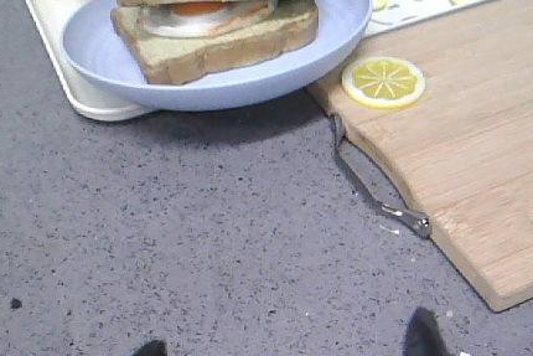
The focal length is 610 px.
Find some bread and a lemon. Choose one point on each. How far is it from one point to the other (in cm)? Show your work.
Bread: pixel (176, 61), depth ≈ 40.9 cm
Lemon: pixel (382, 82), depth ≈ 42.3 cm
Gap across the image ≈ 14.0 cm
Depth gap = 42.3 - 40.9 = 1.4 cm
Straight-line distance = √(gap across the image² + depth gap²) = √(14.0² + 1.4²) = 14.1 cm
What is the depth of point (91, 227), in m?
0.368
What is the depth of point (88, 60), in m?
0.441
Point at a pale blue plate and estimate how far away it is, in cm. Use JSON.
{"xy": [96, 51], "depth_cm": 45.7}
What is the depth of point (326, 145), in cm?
41.3
